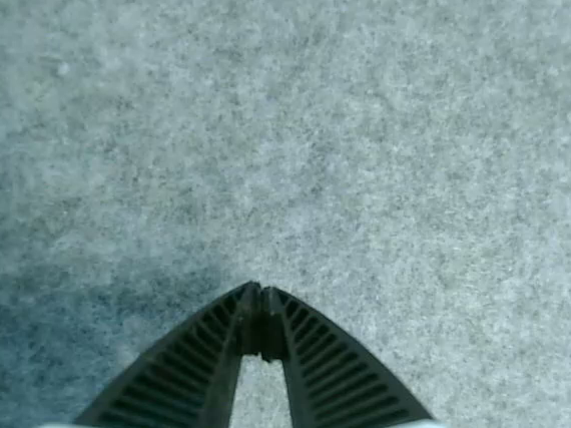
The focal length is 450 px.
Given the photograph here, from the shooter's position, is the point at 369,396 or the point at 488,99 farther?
the point at 488,99

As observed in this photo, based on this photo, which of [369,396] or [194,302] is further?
[194,302]

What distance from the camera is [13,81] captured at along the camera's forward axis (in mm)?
140

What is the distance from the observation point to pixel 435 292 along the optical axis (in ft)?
0.49

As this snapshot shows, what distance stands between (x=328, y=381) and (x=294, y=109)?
0.299ft

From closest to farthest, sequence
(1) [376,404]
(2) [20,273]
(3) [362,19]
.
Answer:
(1) [376,404], (2) [20,273], (3) [362,19]

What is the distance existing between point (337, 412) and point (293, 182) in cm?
7.9

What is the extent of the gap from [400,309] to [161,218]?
0.268 feet

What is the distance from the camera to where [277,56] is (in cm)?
15.4

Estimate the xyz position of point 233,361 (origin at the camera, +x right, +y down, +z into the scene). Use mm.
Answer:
(-12, 35, 109)

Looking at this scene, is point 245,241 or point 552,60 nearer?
point 245,241

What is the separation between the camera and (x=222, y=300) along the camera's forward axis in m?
0.12

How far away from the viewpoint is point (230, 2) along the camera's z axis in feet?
0.51

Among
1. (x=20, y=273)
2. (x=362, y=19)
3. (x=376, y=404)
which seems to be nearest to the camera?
(x=376, y=404)

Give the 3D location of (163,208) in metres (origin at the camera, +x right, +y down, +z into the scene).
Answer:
(-0.038, -0.002, 0.141)

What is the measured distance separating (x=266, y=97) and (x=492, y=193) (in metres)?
0.09

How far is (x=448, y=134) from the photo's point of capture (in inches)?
6.23

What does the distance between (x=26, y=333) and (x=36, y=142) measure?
0.06 m

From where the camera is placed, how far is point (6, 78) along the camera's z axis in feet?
0.46

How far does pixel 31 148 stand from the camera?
138 mm

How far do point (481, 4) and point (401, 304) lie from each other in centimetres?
11.5

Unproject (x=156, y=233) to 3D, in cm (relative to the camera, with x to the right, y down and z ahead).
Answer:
(-3.9, 0.6, 14.0)

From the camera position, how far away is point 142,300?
136mm
